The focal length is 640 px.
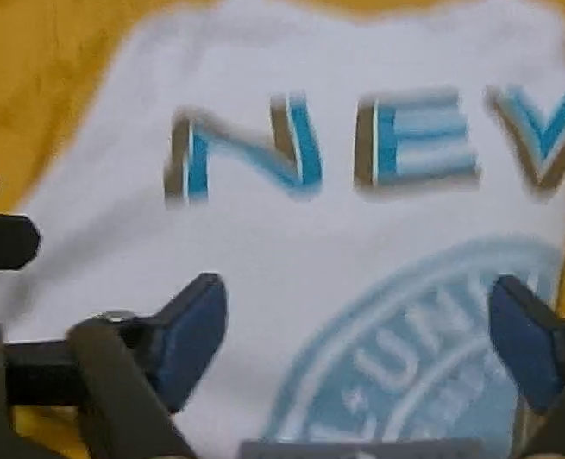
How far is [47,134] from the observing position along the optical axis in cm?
37.8

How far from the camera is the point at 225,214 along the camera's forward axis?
30.7cm

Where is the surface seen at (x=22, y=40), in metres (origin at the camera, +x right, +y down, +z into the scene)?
(-0.210, -0.143, 0.471)

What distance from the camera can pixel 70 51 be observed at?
449 millimetres

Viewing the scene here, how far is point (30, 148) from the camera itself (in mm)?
369

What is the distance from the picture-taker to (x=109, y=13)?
1.601ft

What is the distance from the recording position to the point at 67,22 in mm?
484

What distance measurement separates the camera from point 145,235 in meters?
0.30

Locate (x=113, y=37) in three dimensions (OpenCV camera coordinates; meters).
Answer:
(-0.129, -0.140, 0.459)

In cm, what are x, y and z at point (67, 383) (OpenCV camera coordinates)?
(-3.1, 2.3, 8.8)

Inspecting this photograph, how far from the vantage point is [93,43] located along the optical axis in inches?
17.91

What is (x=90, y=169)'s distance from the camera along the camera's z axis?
337mm
